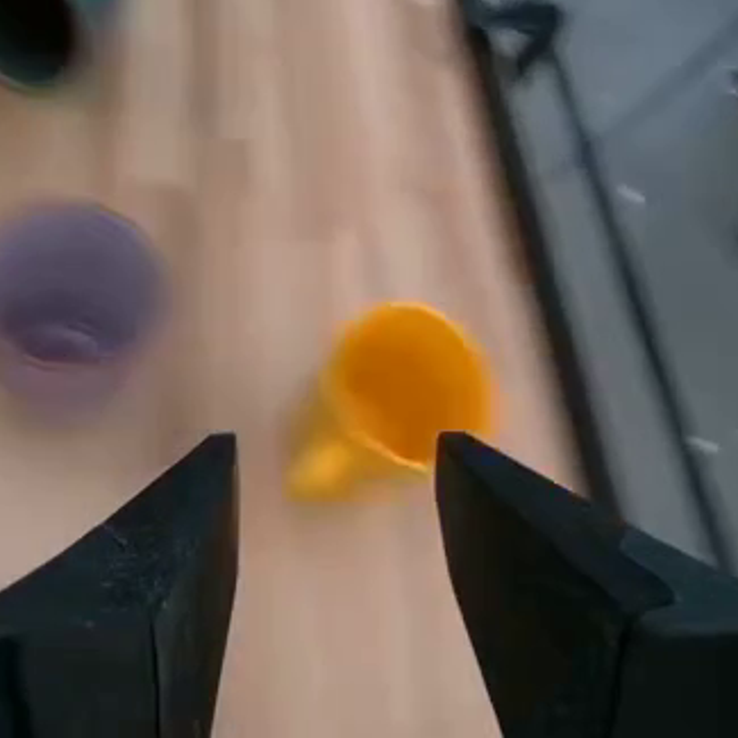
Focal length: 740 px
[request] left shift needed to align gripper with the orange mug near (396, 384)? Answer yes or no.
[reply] No.
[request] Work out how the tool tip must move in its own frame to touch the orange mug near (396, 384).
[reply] 5.5 cm right, then 11.2 cm down, then 27.6 cm forward.
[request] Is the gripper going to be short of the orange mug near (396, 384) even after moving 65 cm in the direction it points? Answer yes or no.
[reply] No.
